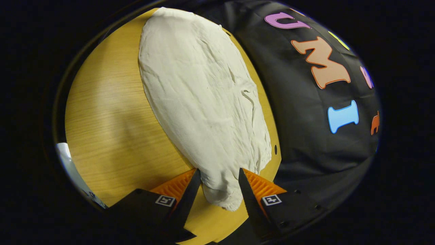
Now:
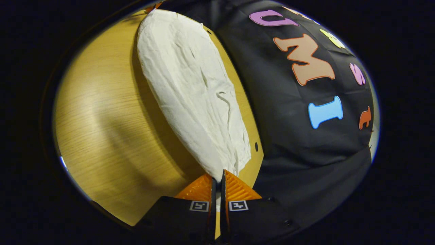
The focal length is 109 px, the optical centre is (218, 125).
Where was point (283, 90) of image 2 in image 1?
[303, 93]
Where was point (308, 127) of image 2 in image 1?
[327, 132]
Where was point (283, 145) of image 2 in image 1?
[301, 149]
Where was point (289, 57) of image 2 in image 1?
[307, 60]
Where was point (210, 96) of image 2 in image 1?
[237, 92]
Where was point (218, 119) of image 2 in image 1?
[245, 115]
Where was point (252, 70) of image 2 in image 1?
[273, 72]
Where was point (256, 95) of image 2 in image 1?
[277, 98]
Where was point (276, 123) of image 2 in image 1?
[296, 126]
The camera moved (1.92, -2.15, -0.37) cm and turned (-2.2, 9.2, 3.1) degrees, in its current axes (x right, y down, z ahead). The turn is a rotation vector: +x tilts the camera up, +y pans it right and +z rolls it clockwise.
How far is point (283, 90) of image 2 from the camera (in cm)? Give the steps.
In image 1: (303, 93)
Lens distortion: too large to triangulate
Depth ~ 52.4 cm
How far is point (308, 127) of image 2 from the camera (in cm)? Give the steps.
In image 1: (327, 132)
Lens distortion: too large to triangulate
Depth ~ 49.1 cm
